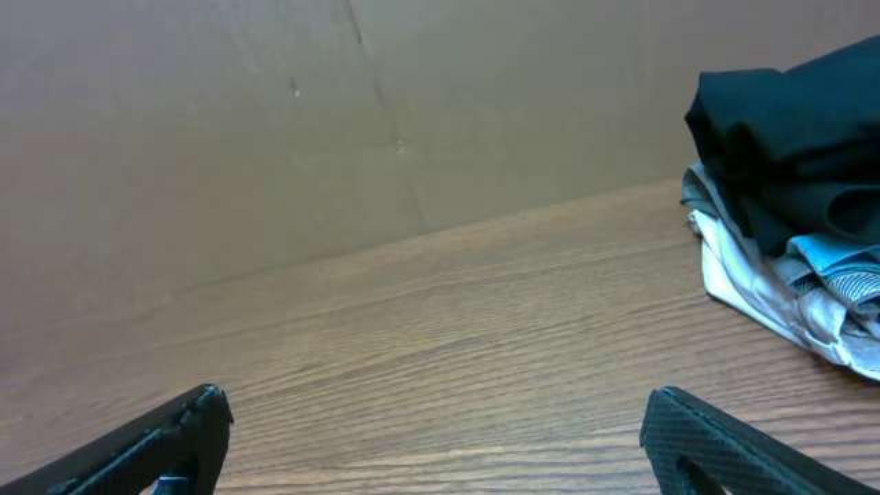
fingertip advance needed to reach the black cloth at x=784, y=125	183 mm.
shift to point the fingers at the black cloth at x=784, y=125	Right: 194 mm, then up: 30 mm.
